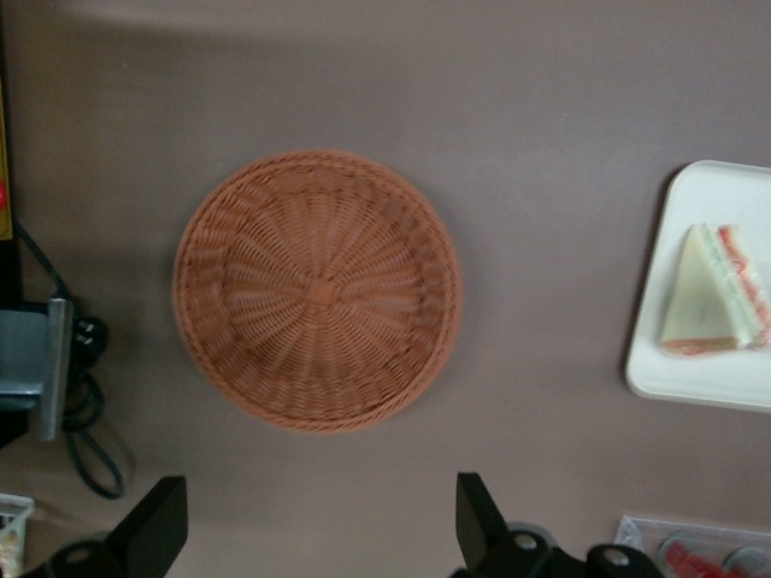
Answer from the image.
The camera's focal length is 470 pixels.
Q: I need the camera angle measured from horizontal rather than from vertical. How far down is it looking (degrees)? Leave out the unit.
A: 80
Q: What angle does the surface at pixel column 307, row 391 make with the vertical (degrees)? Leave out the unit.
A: 43
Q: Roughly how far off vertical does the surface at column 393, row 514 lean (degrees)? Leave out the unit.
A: 90
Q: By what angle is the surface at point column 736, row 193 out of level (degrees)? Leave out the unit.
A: 1
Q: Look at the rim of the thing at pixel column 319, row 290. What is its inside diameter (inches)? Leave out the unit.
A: 11
